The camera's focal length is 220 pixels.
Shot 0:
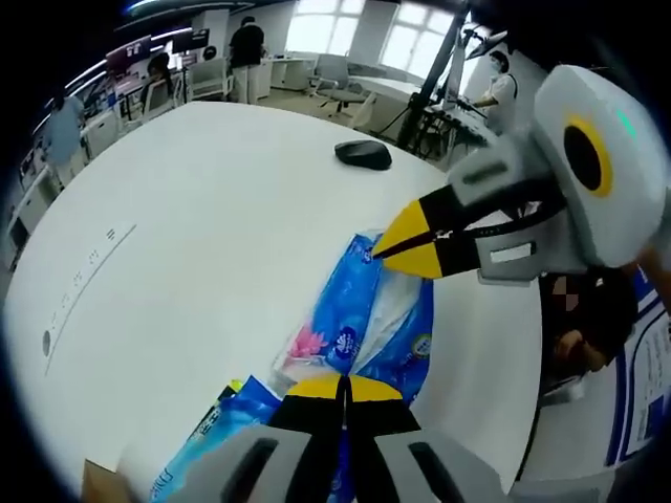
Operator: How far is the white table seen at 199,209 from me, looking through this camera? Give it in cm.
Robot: 21.8
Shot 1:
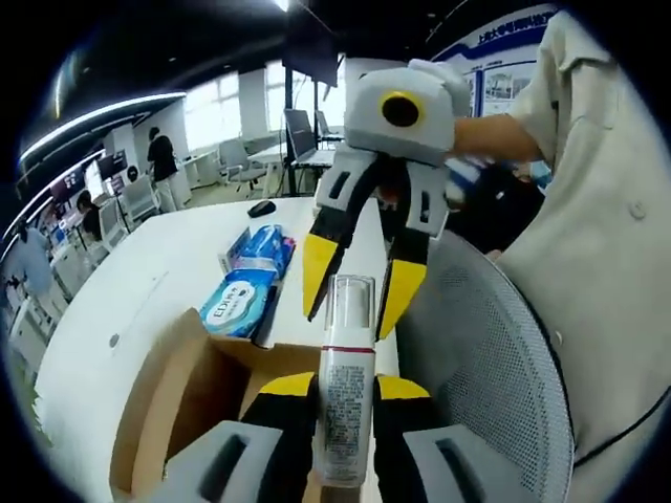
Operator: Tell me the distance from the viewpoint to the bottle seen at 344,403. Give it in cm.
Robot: 8.9
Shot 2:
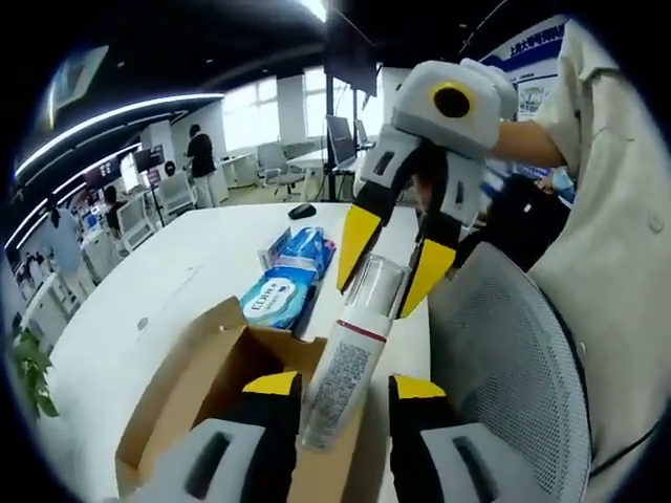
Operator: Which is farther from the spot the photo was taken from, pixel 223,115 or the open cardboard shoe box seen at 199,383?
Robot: pixel 223,115
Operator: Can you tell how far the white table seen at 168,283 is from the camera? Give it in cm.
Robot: 46.5
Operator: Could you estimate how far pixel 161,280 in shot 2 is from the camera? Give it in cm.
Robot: 47.7
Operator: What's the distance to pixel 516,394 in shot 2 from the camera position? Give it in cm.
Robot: 16.4
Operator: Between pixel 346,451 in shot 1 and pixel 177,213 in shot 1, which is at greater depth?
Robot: pixel 177,213 in shot 1
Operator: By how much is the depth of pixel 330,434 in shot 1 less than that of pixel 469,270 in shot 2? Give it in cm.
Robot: 23.7
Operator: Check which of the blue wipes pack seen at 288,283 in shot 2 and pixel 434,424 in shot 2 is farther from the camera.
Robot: blue wipes pack seen at 288,283 in shot 2
